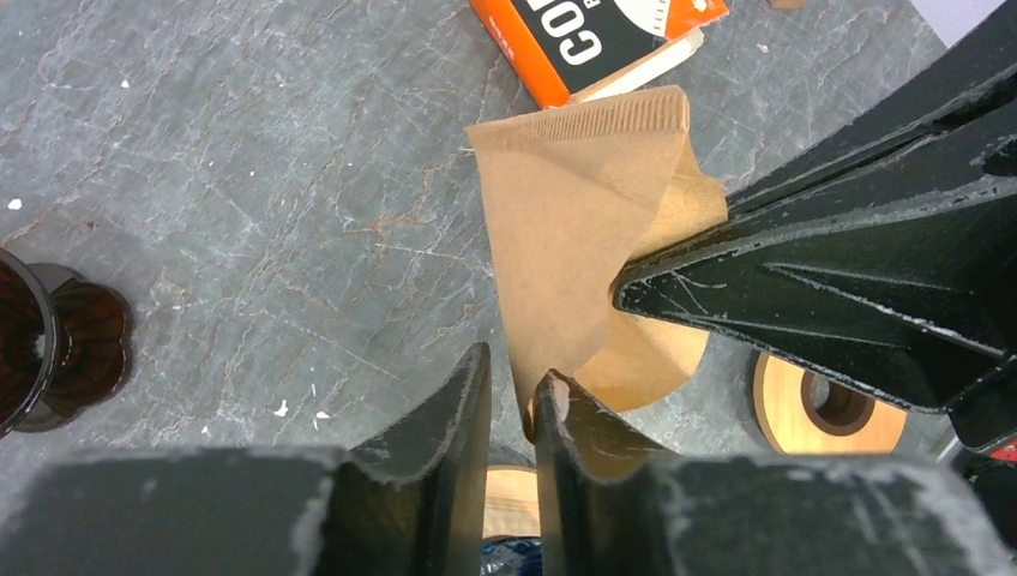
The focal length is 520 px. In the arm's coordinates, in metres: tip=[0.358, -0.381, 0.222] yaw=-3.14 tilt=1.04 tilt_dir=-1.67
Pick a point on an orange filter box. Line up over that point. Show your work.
Orange filter box: at (588, 37)
Where the gripper would land: (463, 363)
Error right in the image ≈ 0.072 m
Error up in the image ≈ 0.202 m
Image right, in the arm's axes = (cos(yaw), sin(yaw)) = (cos(-3.14), sin(-3.14)) = (-1.000, -0.002)
Image up, in the arm's axes = (-sin(yaw), cos(yaw)) = (0.002, -1.000)
Move = error right × image right + error up × image up = 0.072 × (-1.000, -0.002) + 0.202 × (0.002, -1.000) = (-0.072, -0.202) m
Goal = tip + move = (0.358, -0.381) + (-0.072, -0.202) = (0.286, -0.583) m
Distance to move = √((-0.072)² + (-0.202)²) = 0.214 m
Already lined up (within 0.02 m)? 0.214 ≥ 0.02, so no
